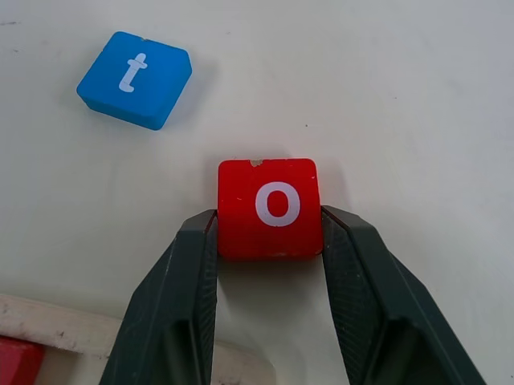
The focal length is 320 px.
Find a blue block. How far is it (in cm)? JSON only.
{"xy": [134, 83], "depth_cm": 12.0}
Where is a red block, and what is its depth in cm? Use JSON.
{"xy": [268, 198], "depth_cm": 9.8}
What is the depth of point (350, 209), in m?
0.118
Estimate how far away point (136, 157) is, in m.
0.126
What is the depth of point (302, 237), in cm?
9.4
